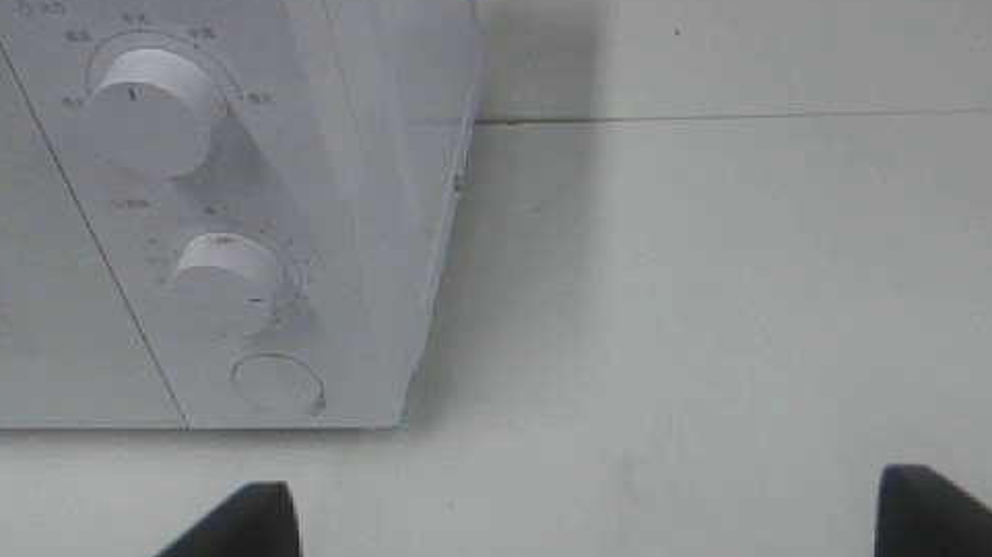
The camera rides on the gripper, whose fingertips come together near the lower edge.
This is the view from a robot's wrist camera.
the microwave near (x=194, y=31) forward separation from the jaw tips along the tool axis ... 22.2 cm.
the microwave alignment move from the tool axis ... Left: 11.1 cm and up: 3.0 cm.
